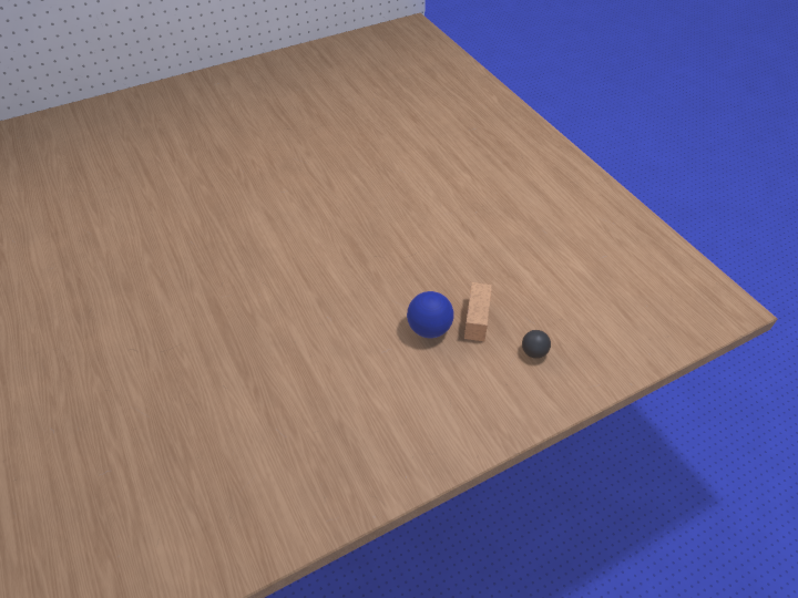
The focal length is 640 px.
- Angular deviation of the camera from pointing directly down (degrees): 40
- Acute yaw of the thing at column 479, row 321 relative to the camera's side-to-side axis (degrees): 80
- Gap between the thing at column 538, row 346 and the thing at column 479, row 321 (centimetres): 5.1
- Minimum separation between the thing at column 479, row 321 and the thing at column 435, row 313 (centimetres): 1.8
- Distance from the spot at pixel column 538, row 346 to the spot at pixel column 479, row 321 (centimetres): 8.6
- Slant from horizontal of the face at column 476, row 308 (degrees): 0
